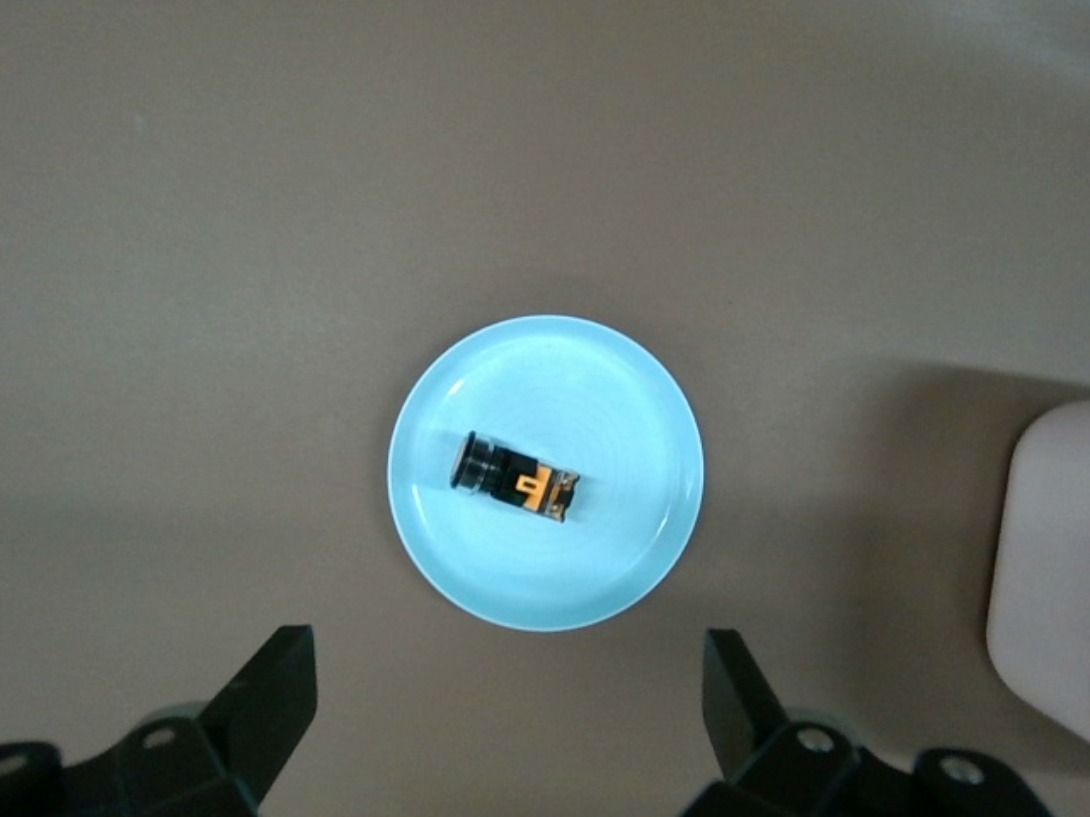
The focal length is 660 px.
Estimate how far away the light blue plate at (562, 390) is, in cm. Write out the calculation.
Actual span ≈ 18.4 cm
Edges: (545, 317), (545, 630)
Span in the image = 630 - 317 = 313 px
Distance = focal length * actual span / span in the image = 660 * 18.4 / 313 = 38.8 cm
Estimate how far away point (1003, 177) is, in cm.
42.6
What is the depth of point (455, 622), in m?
0.402
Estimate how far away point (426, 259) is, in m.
0.398
